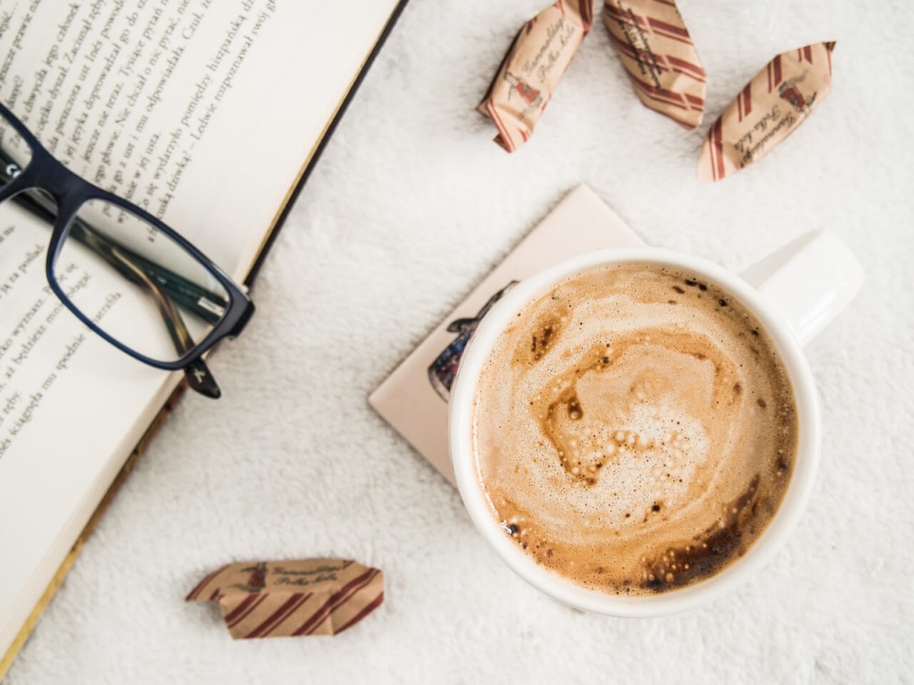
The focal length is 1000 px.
The red striped wrapper at [292, 596] or the white ceramic mug at [785, 318], farther from camera? Use a full sentence.
Answer:
Looking at the red striped wrapper at [292, 596] and the white ceramic mug at [785, 318], the one further back is the red striped wrapper.
Let me know the depth of the eyeglass lens at [137, 281]. Use a full sentence.
Answer:
The distance between the lens and the eyeglass lens at [137, 281] is 0.284 m.
Compute the norm of the vector from the red striped wrapper at [292, 596] to the eyeglass temple arm at [171, 321]. Use a full sentence.
Answer:
The real-world distance between the red striped wrapper at [292, 596] and the eyeglass temple arm at [171, 321] is approximately 0.085 m.
How far off is the point at [397, 69] from the white ceramic mug at [785, 318]? Use a full sentence.
Answer:
The point at [397, 69] lies at a distance from the white ceramic mug at [785, 318] of about 0.133 m.
